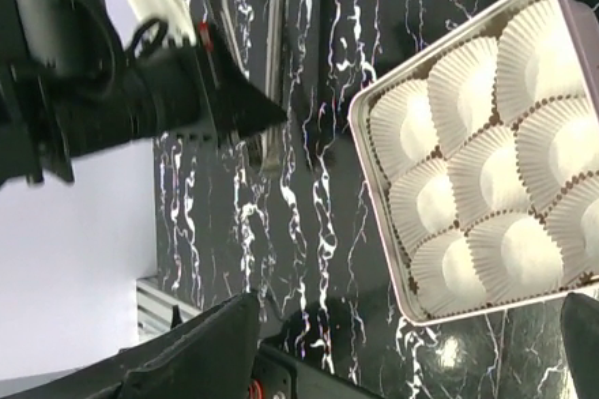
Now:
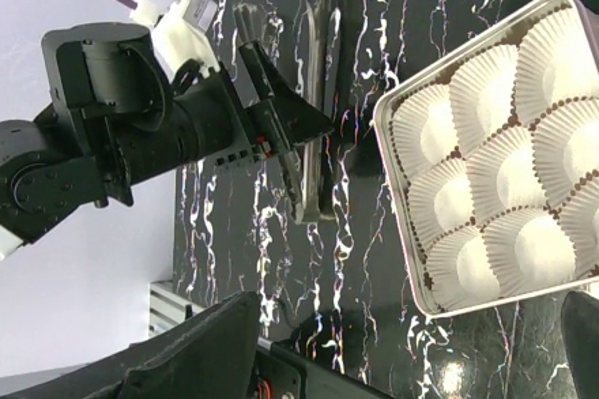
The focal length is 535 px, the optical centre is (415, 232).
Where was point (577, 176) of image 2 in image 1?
[564, 179]
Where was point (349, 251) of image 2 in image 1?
[332, 250]
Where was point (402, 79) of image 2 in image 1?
[379, 73]
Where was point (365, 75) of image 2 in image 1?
[340, 67]
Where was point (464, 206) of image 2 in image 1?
[448, 208]
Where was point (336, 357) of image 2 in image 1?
[326, 357]
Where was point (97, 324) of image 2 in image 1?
[84, 325]
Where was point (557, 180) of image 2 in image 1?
[543, 181]
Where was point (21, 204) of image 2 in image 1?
moved
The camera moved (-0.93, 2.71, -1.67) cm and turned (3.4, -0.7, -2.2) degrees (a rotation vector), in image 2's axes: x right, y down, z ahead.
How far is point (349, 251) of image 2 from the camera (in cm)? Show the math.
Match in image 1: (332, 250)
Lens distortion: small
Corrected for the turn = (332, 250) rotated by (-3.4, 0.7, 2.2) degrees = (337, 279)
Shift in y = 279 − 251 = 28 px
Pixels from centre = 279 − 232 = 47 px
Depth = (focal length × move down − pixels from centre × move ahead) / shift = (535 × 2.71 − 47 × (-1.67)) / 28 = (1449.85 − (-78.49)) / 28 = 1528.34 / 28 = 54.6 cm
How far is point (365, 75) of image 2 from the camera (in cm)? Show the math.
Match in image 1: (340, 67)
Lens distortion: small
Corrected for the turn = (340, 67) rotated by (-3.4, 0.7, 2.2) degrees = (353, 99)
Shift in y = 99 − 75 = 24 px
Pixels from centre = 99 − 232 = -133 px
Depth = (focal length × move down − pixels from centre × move ahead) / shift = (535 × 2.71 − (-133) × (-1.67)) / 24 = (1449.85 − 222.11) / 24 = 1227.74 / 24 = 51.2 cm
